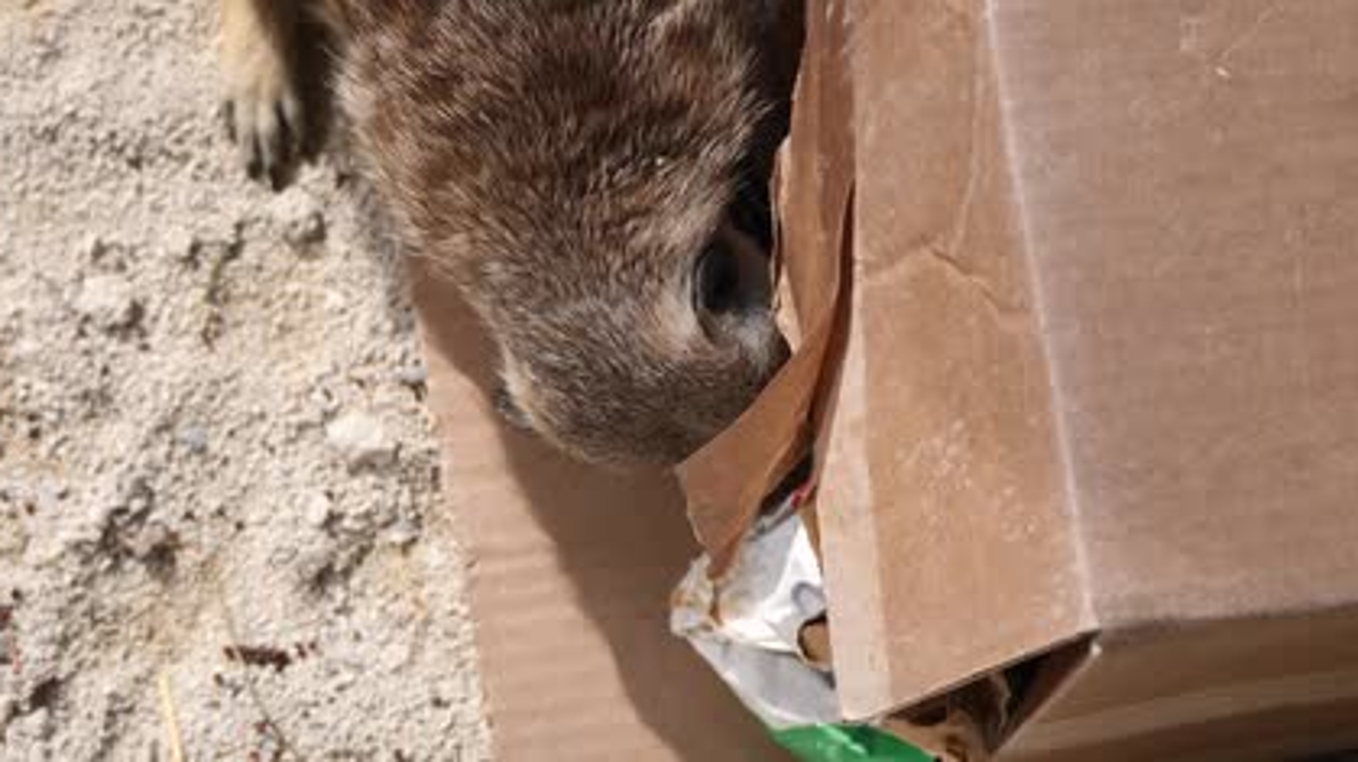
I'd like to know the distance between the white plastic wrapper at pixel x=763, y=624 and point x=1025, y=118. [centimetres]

About 14 centimetres

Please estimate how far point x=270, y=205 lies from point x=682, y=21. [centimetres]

About 13 centimetres

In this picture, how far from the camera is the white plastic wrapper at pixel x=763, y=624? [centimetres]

About 52 centimetres

